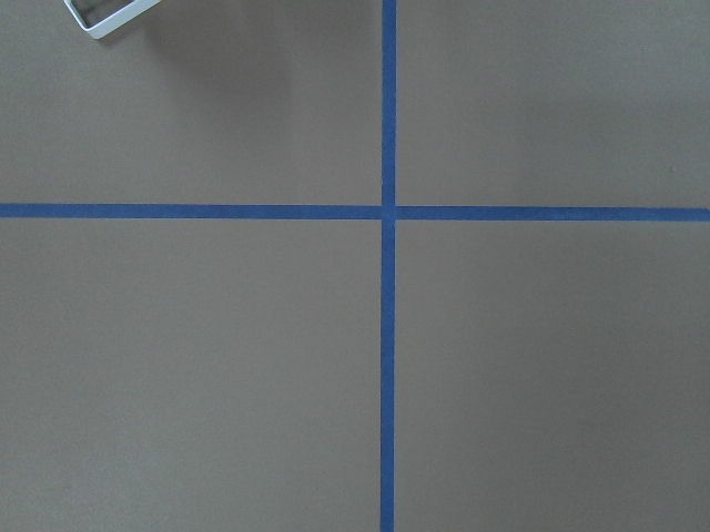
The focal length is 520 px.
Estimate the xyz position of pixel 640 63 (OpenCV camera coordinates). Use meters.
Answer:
(0.205, -0.147, 0.369)

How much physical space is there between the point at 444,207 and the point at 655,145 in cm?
15.9

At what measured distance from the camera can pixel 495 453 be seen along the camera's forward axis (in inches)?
14.70

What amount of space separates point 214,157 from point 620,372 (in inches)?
12.97

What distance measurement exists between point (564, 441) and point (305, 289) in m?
0.218

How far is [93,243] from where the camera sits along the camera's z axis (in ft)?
1.182

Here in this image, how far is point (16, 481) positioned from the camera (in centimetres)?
36.3

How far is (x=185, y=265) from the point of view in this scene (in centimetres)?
36.3

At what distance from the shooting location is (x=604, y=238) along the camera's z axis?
372 millimetres

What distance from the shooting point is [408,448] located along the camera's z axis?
0.371 m

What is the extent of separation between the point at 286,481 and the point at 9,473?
19.6cm

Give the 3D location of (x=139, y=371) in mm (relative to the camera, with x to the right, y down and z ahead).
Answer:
(-152, 73, 364)

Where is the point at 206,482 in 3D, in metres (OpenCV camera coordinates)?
(-0.106, 0.152, 0.367)

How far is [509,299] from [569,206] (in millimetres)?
79

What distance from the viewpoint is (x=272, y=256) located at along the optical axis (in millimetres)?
364

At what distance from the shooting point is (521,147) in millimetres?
368

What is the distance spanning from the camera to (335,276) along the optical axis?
36.6 centimetres

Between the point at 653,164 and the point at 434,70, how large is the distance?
0.172m
